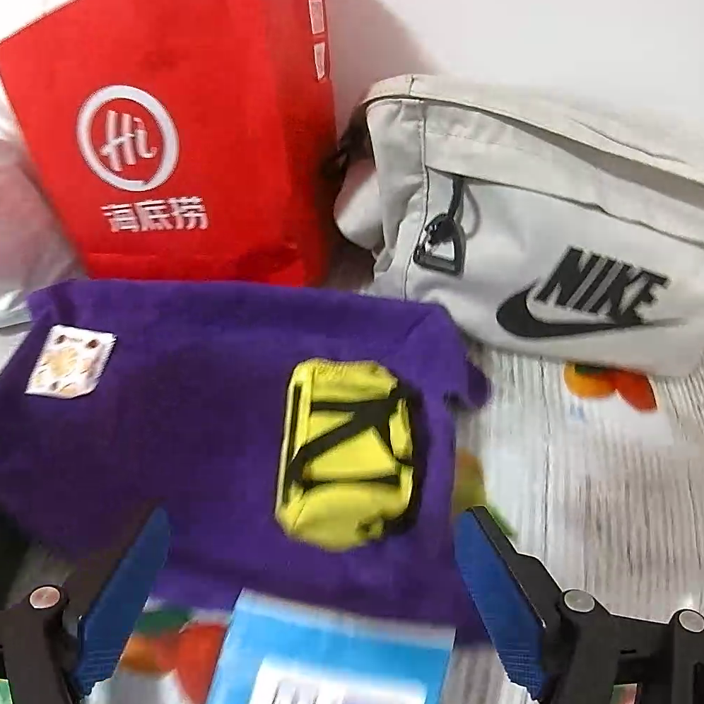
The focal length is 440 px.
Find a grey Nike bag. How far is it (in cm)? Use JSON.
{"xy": [564, 231], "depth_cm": 21.5}
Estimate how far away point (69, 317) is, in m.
0.34
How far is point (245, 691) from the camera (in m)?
0.14
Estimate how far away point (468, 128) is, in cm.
20.8
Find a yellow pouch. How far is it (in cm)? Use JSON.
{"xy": [344, 489], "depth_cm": 21.1}
